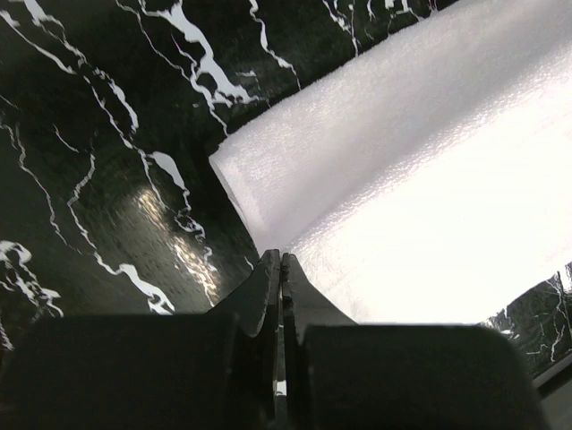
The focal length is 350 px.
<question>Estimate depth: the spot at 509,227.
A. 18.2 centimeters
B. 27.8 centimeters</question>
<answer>B</answer>
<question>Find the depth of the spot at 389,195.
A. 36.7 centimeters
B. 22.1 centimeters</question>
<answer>B</answer>
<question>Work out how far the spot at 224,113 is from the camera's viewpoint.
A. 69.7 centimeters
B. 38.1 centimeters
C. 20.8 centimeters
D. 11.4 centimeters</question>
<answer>C</answer>
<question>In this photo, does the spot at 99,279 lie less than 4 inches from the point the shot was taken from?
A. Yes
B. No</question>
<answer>B</answer>
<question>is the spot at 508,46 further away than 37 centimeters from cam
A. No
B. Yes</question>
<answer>A</answer>
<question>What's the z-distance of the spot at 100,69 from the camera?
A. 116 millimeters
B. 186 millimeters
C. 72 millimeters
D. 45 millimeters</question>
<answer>B</answer>
